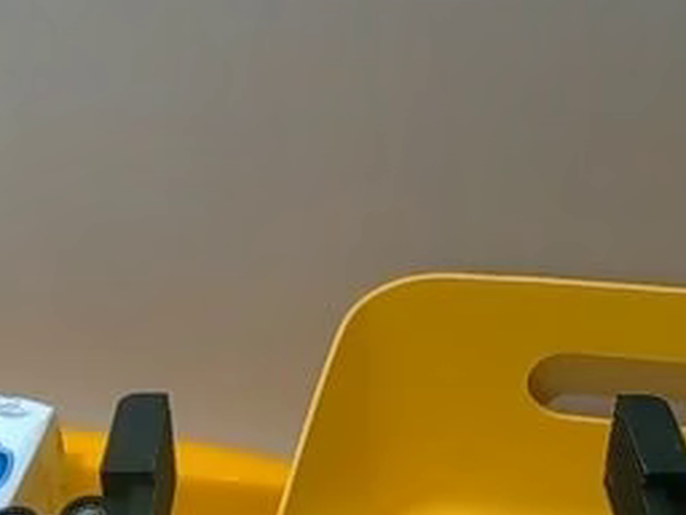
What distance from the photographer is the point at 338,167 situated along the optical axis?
13.23 inches

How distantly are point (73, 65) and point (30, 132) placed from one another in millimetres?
34

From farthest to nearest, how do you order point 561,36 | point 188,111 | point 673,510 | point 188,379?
point 188,379 → point 188,111 → point 561,36 → point 673,510

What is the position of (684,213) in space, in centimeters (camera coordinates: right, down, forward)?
(10.4, -1.4, 32.1)

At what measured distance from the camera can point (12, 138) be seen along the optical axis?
13.96 inches

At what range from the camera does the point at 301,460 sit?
0.964ft

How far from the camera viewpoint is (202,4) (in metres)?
0.308

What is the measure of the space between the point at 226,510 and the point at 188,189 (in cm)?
10.9

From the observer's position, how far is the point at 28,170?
362mm

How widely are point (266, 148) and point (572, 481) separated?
6.66 inches

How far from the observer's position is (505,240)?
341mm

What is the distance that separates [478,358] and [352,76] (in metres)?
0.111

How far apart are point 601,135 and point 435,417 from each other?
4.91 inches

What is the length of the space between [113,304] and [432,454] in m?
0.131

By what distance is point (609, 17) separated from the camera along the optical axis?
28.6 centimetres

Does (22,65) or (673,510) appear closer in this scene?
(673,510)

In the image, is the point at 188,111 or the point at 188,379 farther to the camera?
the point at 188,379

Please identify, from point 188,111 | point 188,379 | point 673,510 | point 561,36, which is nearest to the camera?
point 673,510

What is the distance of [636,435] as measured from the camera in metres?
0.163

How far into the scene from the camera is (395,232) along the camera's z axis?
0.348 meters

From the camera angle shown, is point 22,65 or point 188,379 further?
point 188,379

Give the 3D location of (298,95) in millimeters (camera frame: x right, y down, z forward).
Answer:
(-14, -50, 321)

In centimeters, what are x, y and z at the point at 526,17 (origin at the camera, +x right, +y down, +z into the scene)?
(5.1, -6.7, 29.0)
